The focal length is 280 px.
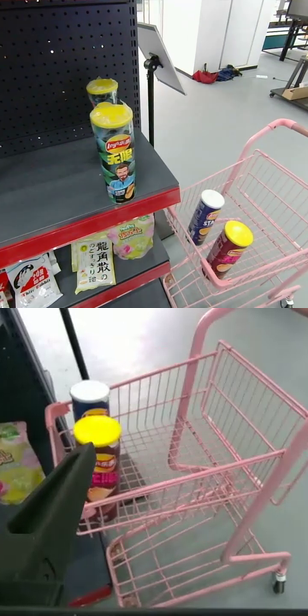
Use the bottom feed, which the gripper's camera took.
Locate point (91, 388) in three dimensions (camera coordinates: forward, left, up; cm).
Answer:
(52.3, 11.2, 13.3)

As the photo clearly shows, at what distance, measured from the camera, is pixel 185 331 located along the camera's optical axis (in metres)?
2.482

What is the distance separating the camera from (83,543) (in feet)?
3.459

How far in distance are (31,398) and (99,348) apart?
167.9 centimetres

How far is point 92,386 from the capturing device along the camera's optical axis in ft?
1.723

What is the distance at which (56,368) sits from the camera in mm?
2170

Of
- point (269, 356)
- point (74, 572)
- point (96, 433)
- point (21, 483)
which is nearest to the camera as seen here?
point (96, 433)

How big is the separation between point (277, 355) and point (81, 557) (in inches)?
81.34

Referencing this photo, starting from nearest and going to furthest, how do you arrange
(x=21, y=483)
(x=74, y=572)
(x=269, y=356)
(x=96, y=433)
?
(x=96, y=433)
(x=21, y=483)
(x=74, y=572)
(x=269, y=356)

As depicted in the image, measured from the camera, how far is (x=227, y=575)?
1.023 meters

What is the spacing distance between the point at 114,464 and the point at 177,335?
7.534ft

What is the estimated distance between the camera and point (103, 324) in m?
2.573

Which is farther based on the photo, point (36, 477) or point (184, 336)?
point (184, 336)

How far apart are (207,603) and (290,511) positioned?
1.836ft

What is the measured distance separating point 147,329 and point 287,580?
7.412 feet

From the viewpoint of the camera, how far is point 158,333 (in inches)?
96.65

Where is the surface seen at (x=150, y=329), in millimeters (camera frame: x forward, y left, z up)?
(2514, 23, 1176)

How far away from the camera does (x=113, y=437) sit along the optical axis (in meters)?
0.417

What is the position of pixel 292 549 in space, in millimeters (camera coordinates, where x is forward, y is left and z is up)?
(1097, -562, -359)

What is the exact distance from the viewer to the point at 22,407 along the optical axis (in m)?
0.810

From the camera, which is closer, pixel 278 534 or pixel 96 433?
pixel 96 433

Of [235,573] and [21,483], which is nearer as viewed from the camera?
[21,483]

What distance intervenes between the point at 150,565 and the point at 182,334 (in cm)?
206.3
